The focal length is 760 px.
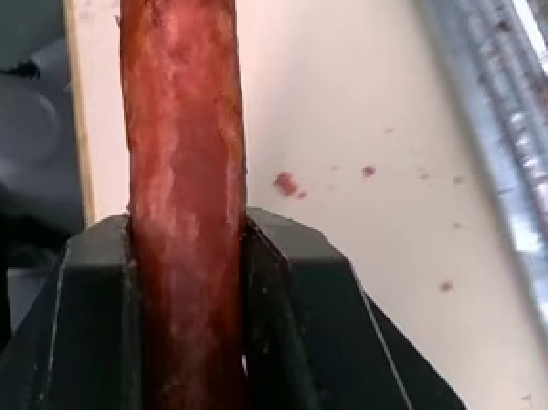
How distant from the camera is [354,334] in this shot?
0.231ft

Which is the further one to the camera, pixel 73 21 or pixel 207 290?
pixel 73 21

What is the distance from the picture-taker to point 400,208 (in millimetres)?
260

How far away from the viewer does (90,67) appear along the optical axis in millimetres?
290

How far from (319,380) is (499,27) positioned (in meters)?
0.219

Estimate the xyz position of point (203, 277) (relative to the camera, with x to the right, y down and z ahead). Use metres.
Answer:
(-0.008, 0.008, 0.083)

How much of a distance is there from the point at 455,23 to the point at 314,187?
72 mm

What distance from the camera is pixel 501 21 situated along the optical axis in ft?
0.851

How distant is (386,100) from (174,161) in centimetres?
19.9

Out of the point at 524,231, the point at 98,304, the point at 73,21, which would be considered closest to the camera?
the point at 98,304

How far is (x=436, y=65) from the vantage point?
274 mm

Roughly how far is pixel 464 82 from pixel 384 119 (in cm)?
3.2

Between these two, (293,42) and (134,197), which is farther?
(293,42)

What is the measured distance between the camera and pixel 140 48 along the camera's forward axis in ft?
0.296

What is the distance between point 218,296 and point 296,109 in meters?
0.206

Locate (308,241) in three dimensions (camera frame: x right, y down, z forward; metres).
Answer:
(0.004, 0.004, 0.086)

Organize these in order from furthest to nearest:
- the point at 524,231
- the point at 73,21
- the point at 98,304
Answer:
the point at 73,21, the point at 524,231, the point at 98,304

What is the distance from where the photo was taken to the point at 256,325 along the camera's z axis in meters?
0.082

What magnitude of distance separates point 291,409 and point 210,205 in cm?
2.6

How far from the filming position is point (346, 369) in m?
0.067

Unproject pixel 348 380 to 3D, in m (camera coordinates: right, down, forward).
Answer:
(0.006, 0.015, 0.066)

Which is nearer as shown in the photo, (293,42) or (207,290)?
(207,290)

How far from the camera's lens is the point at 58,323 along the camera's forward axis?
6.7 centimetres
